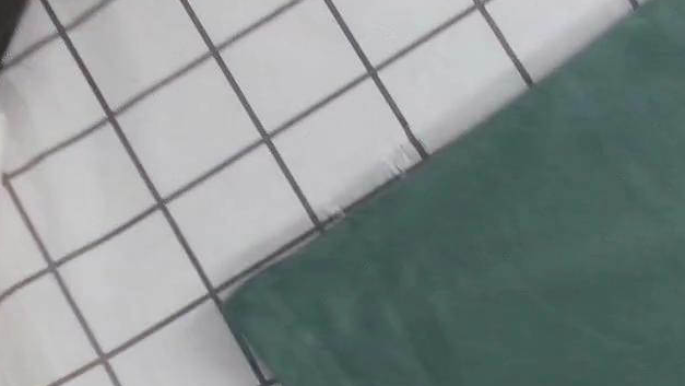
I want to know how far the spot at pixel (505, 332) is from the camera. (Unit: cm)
It's about 34.4 cm away.
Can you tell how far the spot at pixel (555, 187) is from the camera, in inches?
Depth: 13.5 in.
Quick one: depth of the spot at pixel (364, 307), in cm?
About 35.3 cm.
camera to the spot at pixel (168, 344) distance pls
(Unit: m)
Approximately 0.367 m.
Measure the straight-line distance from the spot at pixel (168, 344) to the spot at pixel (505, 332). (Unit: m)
Looks like 0.124 m.
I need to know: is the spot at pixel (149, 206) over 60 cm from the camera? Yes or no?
no
